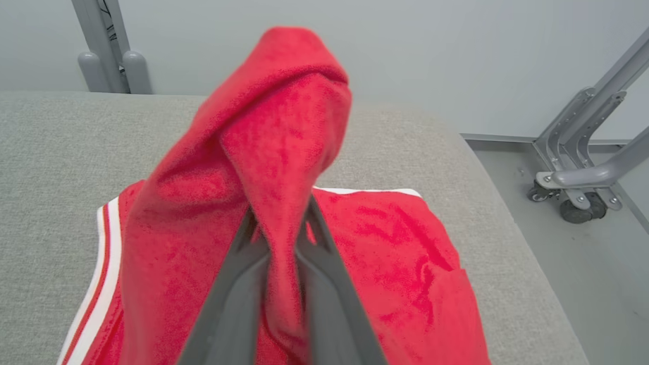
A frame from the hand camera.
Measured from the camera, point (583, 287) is 0.72 meters away.
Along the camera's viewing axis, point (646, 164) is 0.77 meters out.
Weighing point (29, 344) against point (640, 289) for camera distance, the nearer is point (29, 344).
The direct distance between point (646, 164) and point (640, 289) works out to 0.26 meters.
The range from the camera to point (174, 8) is 0.54 meters.
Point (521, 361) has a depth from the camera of 0.26 meters.
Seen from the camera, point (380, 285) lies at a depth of 0.23 meters.
